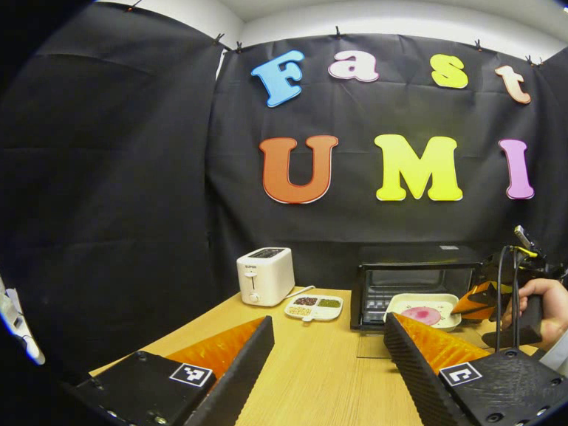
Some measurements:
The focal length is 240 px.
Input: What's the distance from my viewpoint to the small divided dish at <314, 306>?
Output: 59.1 centimeters
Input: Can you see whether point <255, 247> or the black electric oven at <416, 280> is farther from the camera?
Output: Point <255, 247>
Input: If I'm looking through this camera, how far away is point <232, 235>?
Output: 95.6 centimeters
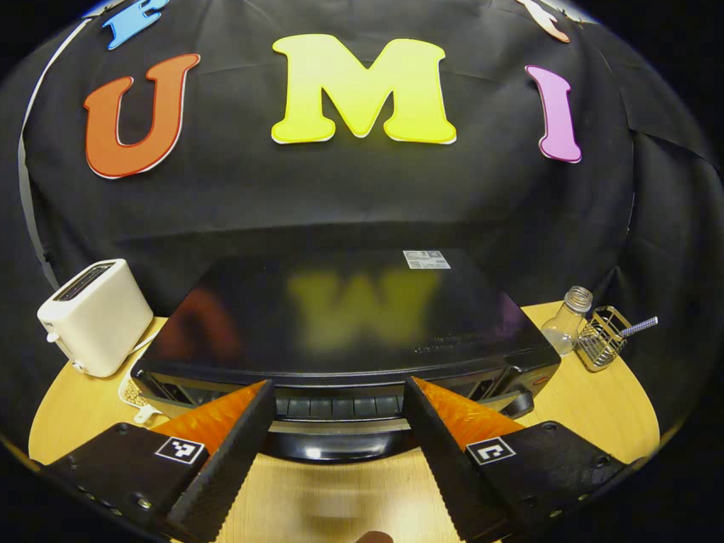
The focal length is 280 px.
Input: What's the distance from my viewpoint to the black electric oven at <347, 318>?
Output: 18.9 centimeters
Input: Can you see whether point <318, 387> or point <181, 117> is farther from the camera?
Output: Point <181, 117>
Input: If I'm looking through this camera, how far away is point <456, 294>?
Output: 22.0 centimeters
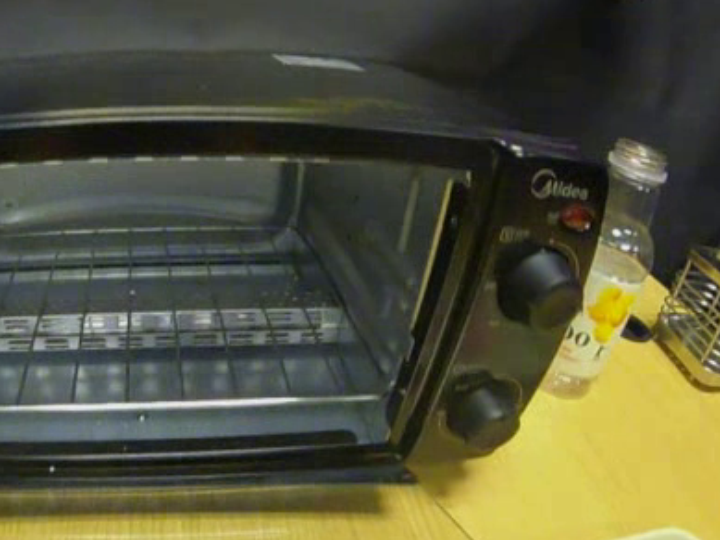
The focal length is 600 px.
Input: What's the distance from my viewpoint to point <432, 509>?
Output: 26.5 centimeters
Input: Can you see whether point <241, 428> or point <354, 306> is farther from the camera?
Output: Point <354, 306>
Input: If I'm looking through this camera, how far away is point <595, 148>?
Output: 68.1 centimeters
